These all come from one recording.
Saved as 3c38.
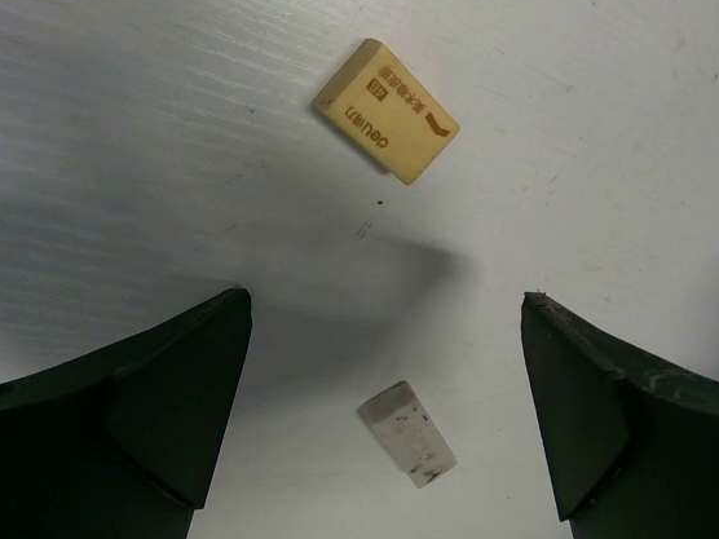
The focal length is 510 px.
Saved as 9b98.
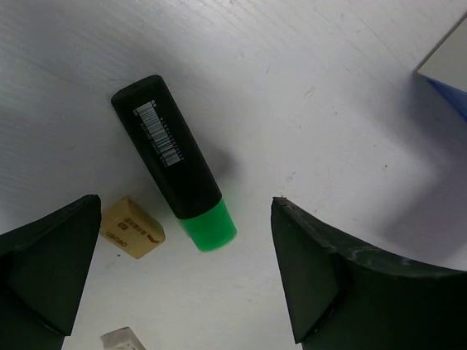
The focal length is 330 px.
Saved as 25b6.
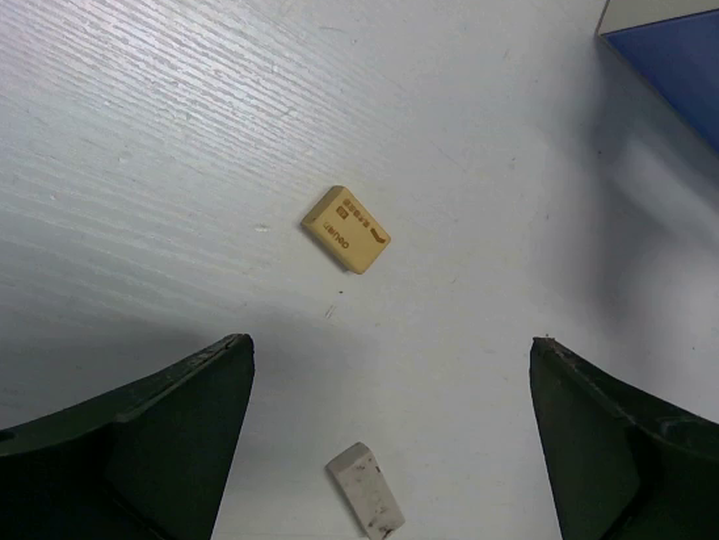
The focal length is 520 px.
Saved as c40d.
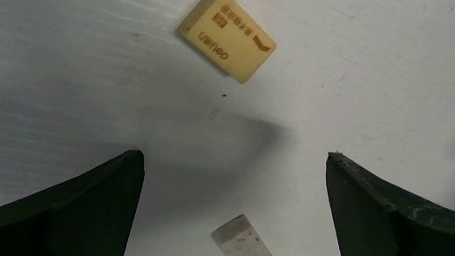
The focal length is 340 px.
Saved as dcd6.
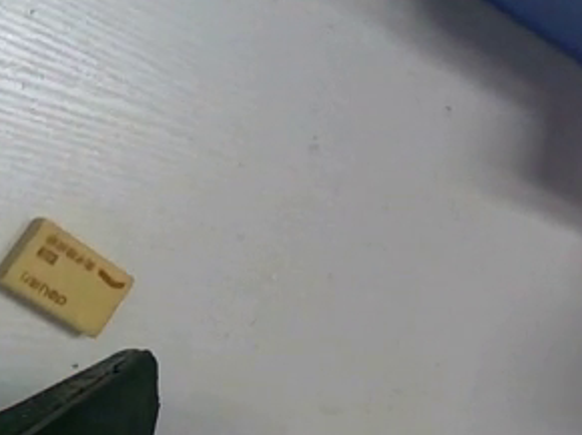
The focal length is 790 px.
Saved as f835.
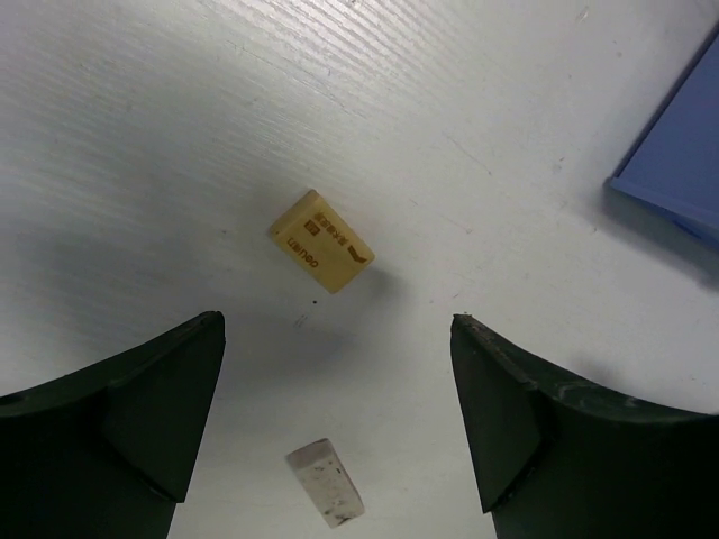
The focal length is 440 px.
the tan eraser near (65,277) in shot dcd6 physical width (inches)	0.9
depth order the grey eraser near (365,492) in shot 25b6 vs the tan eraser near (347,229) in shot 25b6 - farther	grey eraser
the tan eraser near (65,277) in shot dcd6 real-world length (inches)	1.3
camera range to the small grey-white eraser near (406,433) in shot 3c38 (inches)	7.7
